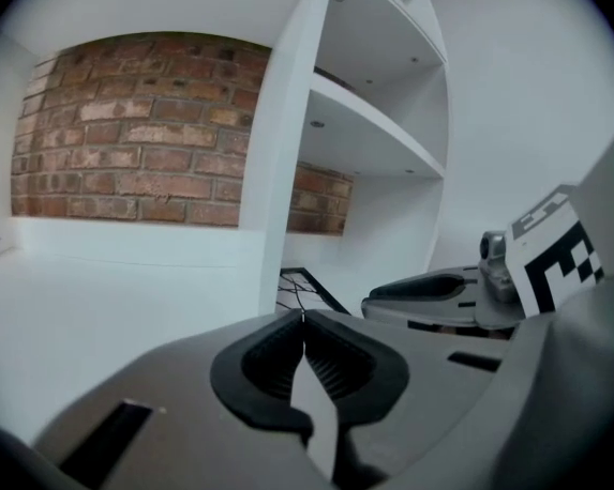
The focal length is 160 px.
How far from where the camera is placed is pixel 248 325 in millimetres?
82

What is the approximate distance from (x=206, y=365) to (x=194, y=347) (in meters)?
0.015

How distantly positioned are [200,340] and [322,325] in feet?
0.205

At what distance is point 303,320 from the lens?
3.91 inches

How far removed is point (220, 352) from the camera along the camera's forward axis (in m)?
0.057

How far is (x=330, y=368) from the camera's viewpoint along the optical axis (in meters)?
0.079

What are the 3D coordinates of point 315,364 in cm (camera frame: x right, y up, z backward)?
(0.6, -7.6, -9.0)

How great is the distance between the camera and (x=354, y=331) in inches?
2.98

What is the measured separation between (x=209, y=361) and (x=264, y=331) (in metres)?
0.031

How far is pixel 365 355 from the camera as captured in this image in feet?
0.196

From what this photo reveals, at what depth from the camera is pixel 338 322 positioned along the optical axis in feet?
0.284

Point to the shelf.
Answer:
(282, 174)

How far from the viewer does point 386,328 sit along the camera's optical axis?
7.3 centimetres

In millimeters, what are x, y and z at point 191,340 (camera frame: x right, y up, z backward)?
(-54, -47, -61)
